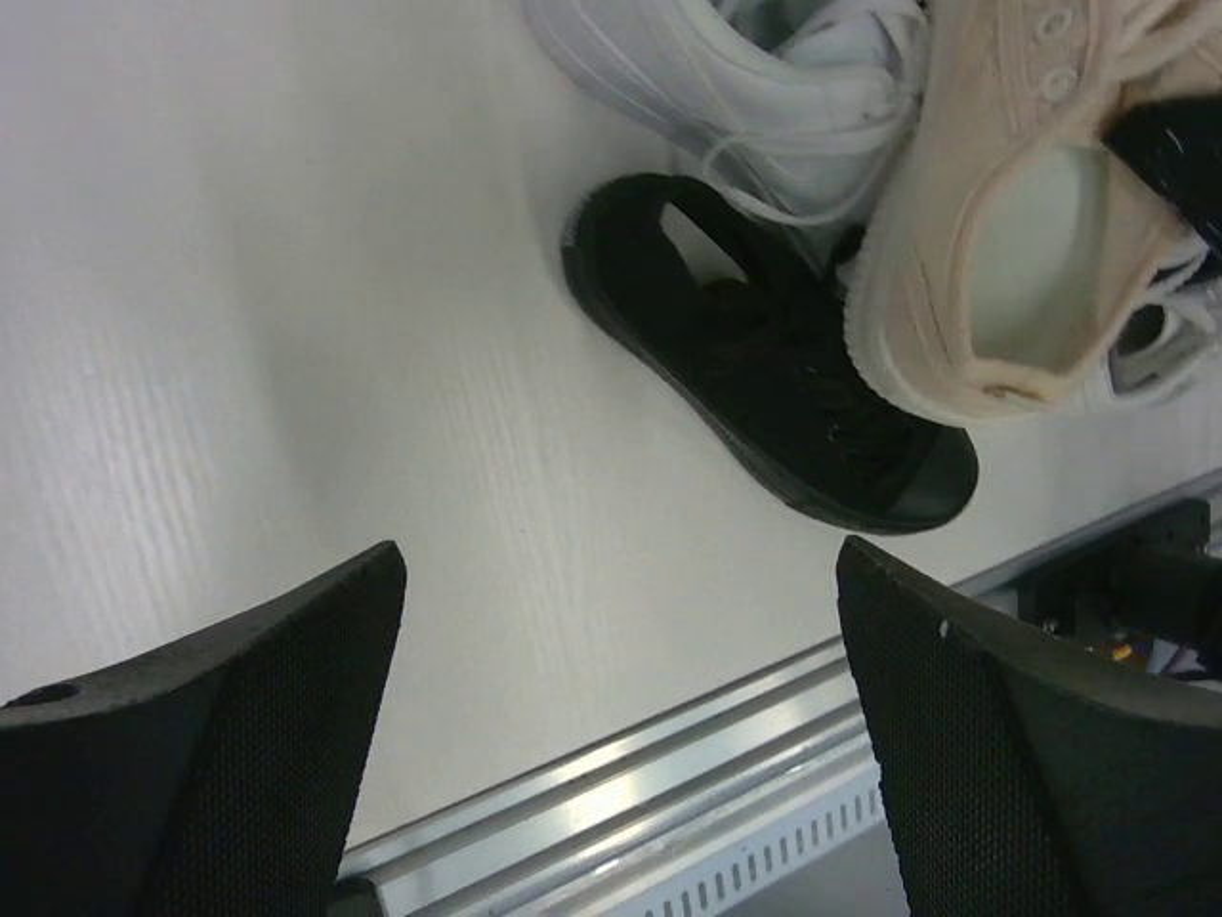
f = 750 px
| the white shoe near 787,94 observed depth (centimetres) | 24.6 |
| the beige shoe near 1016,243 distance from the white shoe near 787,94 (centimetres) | 8.8 |
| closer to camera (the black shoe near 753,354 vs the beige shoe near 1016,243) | beige shoe |
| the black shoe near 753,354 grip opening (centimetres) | 7.6 |
